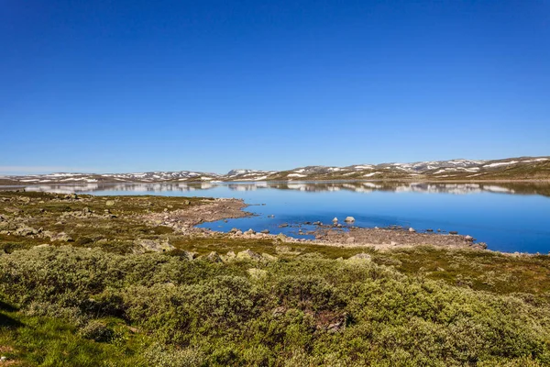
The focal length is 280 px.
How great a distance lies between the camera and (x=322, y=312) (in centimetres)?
1149

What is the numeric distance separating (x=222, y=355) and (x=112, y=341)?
372 centimetres

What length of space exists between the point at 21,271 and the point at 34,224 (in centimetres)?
5159

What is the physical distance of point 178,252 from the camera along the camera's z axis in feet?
77.4

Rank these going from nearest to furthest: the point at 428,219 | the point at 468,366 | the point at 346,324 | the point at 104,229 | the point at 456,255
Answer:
the point at 468,366
the point at 346,324
the point at 456,255
the point at 104,229
the point at 428,219

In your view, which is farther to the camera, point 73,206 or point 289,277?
point 73,206

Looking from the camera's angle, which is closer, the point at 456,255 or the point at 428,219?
the point at 456,255

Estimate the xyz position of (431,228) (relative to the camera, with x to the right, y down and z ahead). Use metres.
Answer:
(34.28, 9.95, 60.81)

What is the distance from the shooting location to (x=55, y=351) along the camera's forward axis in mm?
7406

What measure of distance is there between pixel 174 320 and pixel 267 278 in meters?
5.03

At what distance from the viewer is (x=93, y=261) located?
50.1 ft

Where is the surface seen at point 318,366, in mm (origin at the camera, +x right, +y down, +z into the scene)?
(1368, 5745, 8711)

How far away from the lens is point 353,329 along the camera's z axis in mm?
10258

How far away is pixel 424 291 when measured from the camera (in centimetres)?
1224

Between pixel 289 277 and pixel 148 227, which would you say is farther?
pixel 148 227

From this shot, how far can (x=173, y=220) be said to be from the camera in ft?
230

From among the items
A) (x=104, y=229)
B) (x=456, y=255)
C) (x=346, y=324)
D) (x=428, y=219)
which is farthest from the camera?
(x=428, y=219)

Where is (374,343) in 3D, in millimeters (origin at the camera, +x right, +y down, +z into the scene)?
(3447, 5543, 9609)

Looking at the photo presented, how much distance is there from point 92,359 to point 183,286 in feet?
16.4

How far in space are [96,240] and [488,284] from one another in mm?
43028

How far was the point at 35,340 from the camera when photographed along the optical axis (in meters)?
7.83

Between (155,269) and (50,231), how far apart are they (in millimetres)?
40126

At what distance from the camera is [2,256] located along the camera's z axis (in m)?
15.6
